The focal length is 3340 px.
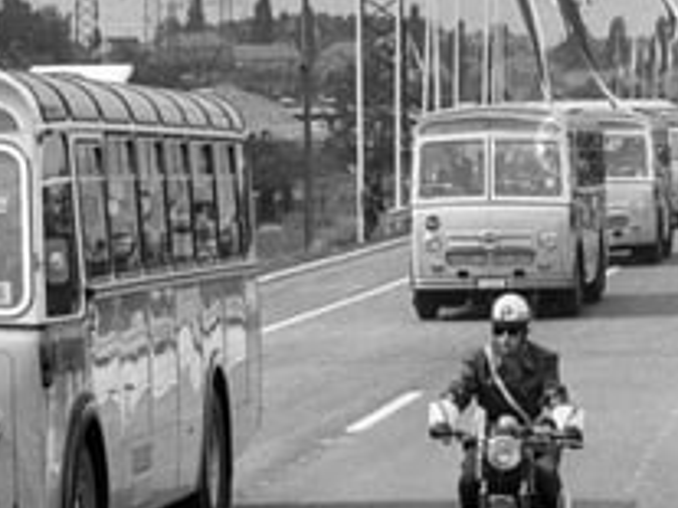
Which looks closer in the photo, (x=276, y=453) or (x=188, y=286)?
(x=188, y=286)

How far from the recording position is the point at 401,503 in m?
21.6

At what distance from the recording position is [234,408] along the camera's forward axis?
828 inches

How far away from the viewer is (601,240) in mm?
48184

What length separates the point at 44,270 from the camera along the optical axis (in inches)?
619

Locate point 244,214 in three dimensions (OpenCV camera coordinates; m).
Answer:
(-0.63, -0.26, 22.28)

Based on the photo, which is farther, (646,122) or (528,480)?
(646,122)

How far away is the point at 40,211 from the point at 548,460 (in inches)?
109

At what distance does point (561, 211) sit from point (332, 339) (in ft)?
14.0

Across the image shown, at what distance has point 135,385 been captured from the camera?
695 inches

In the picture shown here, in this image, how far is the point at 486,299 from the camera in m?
45.4

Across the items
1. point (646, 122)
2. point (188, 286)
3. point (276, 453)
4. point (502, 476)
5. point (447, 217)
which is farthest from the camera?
point (646, 122)

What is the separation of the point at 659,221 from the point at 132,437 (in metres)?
44.5

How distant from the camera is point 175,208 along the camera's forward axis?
1956cm

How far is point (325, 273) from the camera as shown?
62.2 meters

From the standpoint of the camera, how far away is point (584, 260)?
4566cm

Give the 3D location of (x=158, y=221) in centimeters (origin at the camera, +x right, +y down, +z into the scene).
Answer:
(-102, -19, 1899)

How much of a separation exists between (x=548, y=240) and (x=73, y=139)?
27017mm

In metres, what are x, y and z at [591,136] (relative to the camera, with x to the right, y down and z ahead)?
(3.64, -1.70, 48.22)

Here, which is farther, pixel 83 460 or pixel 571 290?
pixel 571 290

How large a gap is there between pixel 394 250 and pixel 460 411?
58034 mm

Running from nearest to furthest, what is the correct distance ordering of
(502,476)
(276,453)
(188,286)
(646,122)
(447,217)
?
(502,476), (188,286), (276,453), (447,217), (646,122)

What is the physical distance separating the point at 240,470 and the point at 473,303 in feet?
70.7
